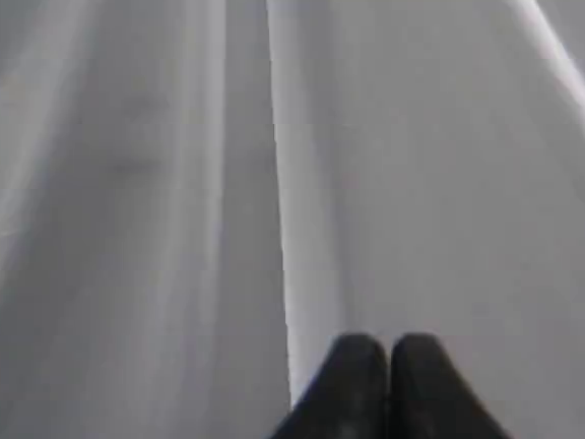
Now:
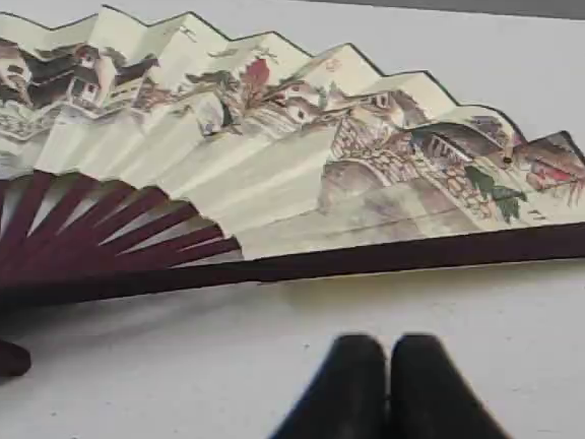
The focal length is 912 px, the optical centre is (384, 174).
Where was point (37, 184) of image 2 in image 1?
out of view
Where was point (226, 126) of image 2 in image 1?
out of view
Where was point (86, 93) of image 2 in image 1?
out of view
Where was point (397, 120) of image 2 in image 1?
out of view
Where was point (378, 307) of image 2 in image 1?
out of view
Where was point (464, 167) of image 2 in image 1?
out of view
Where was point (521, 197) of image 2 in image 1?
out of view
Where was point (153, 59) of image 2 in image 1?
out of view
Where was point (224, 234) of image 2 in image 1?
out of view
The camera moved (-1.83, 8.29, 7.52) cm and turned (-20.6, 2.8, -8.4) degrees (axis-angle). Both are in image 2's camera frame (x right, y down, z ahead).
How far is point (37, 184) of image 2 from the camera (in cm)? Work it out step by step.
Same point in image 1: out of view, so can't triangulate
Depth ≈ 45.3 cm
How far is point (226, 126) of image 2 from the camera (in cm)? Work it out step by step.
Same point in image 1: out of view, so can't triangulate
Depth ≈ 50.2 cm
